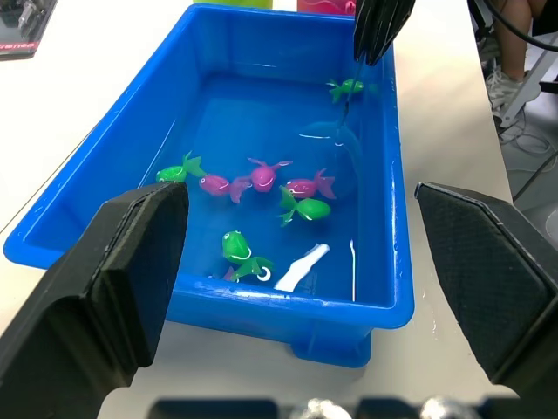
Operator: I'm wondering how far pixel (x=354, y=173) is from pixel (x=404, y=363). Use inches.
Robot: 5.6
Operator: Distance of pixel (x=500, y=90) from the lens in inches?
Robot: 51.5
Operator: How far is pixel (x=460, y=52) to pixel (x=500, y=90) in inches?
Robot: 43.5
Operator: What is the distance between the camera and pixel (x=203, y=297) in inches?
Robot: 5.8
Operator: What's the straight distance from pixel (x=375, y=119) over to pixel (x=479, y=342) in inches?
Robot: 7.5
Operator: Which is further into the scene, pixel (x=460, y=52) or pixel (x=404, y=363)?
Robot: pixel (x=460, y=52)
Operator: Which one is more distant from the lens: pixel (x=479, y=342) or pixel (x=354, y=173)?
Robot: pixel (x=354, y=173)
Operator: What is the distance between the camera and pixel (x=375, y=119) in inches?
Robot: 9.3
